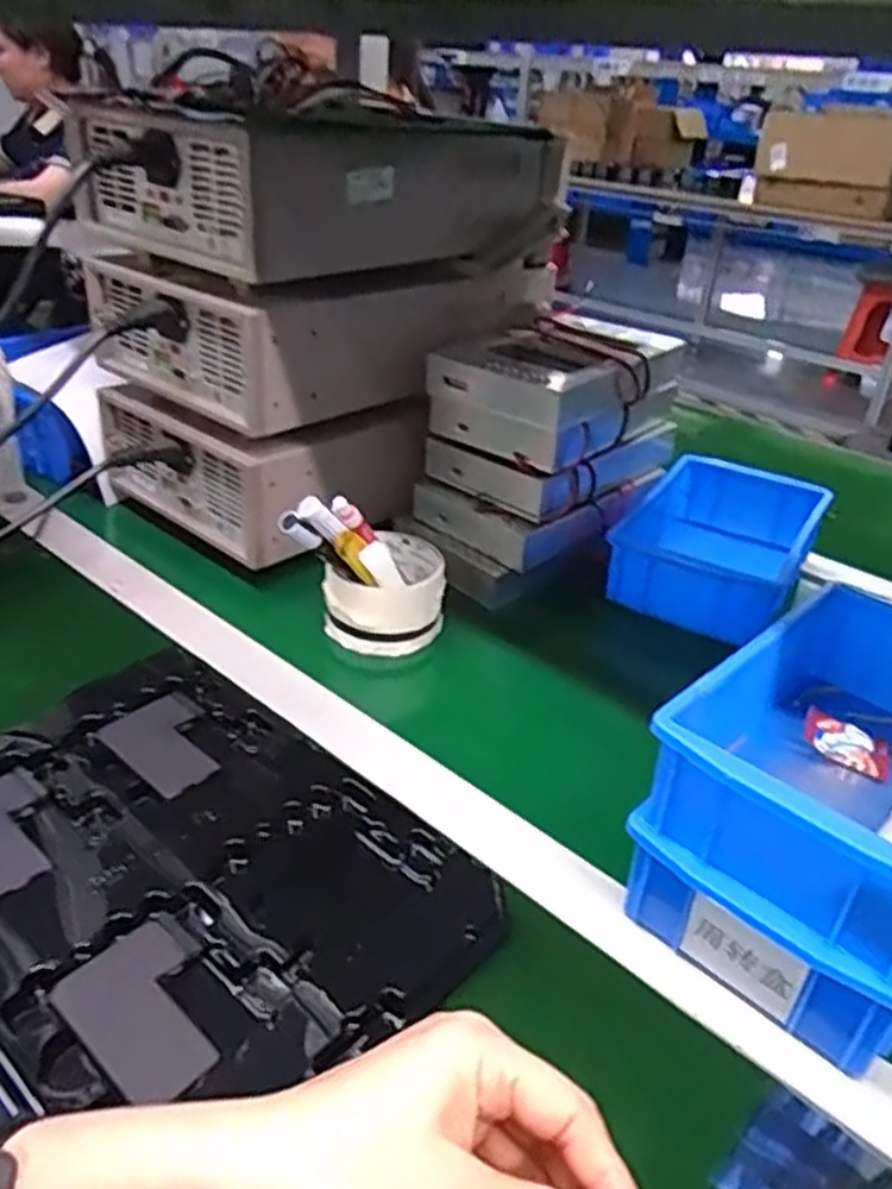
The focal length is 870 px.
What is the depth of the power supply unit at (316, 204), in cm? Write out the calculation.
Edge pixels: (77, 194), (556, 216)
True size ≈ 38.4 cm
Apparent size = √((556 − 77)² + (216 − 194)²) = 480 px
Depth = focal length × true size / apparent size = 870 × 38.4 / 480 = 69.6 cm
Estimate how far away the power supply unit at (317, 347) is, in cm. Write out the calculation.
Edge pixels: (86, 283), (551, 295)
True size ≈ 40.1 cm
Apparent size = √((551 − 86)² + (295 − 283)²) = 465 px
Depth = focal length × true size / apparent size = 870 × 40.1 / 465 = 75.0 cm
